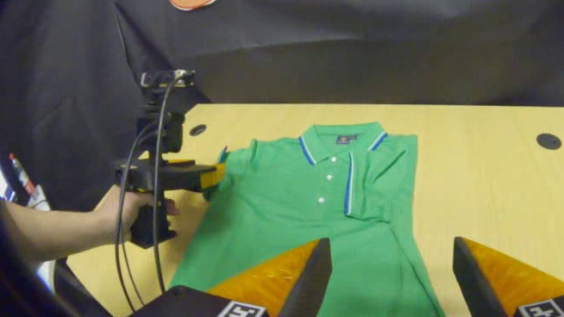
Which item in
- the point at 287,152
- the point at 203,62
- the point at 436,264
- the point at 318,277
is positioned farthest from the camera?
the point at 203,62

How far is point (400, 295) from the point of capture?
26.8 centimetres

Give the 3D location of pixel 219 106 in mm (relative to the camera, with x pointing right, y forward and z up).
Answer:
(-207, 854, 175)

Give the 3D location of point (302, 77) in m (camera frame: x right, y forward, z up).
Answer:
(0.043, 0.655, 0.224)

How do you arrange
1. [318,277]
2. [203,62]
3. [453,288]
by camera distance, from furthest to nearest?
[203,62]
[453,288]
[318,277]

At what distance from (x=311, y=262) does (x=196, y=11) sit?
762 mm

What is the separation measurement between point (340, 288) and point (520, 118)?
0.52 m

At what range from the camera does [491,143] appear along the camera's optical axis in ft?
1.30

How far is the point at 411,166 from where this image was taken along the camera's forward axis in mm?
421

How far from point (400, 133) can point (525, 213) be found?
0.985ft

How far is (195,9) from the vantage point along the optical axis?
64.0 centimetres

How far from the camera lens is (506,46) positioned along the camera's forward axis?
1.196 ft

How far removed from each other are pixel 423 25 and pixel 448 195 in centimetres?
37.5

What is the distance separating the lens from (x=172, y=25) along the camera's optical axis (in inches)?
27.98

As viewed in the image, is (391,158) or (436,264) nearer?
(436,264)

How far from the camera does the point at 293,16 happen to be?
0.55 metres

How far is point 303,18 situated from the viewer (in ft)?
1.76

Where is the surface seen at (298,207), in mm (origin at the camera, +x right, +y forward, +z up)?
(23, 431, -86)

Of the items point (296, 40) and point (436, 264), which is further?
point (296, 40)

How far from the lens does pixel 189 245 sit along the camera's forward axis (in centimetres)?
43.5

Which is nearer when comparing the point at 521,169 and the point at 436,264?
the point at 436,264

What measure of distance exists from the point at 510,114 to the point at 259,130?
1.935 feet

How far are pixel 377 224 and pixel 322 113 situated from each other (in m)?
0.38
